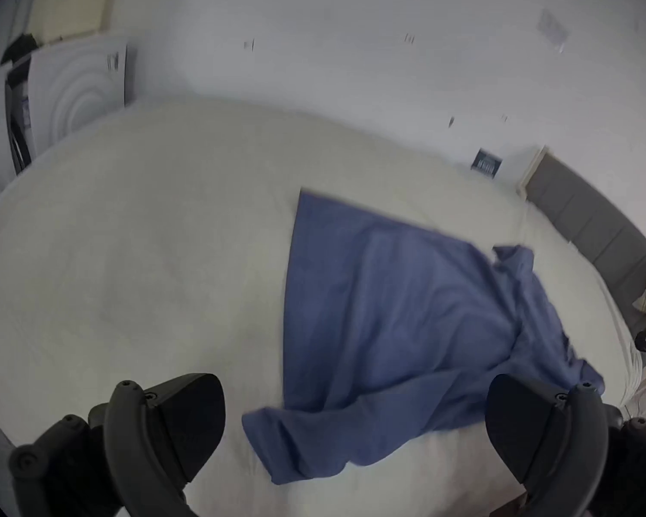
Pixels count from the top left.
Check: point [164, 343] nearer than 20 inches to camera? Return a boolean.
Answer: True
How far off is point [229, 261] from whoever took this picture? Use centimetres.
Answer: 29.0
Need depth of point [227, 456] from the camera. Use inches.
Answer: 6.0
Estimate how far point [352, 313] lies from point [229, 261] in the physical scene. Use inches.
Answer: 6.3
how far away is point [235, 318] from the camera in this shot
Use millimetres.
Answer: 243
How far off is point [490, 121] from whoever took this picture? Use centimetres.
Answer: 90.2
